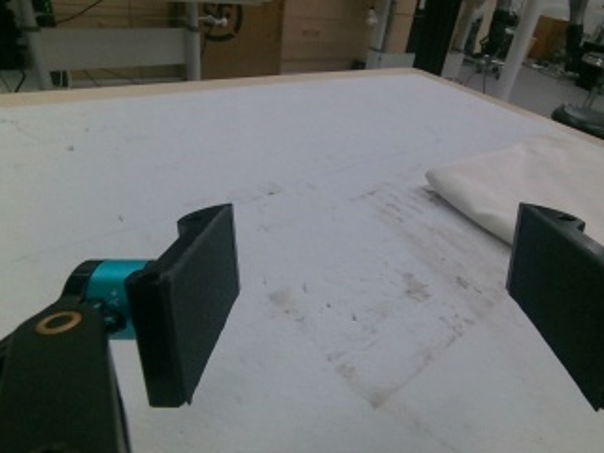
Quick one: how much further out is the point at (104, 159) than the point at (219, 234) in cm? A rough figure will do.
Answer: 21 cm
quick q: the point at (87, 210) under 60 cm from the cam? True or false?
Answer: True
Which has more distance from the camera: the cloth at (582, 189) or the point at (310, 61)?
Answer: The point at (310, 61)
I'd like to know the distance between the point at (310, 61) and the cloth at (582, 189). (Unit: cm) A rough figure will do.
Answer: 247 cm
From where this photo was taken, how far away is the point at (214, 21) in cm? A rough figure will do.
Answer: 194 cm
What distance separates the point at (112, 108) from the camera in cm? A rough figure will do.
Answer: 38 cm
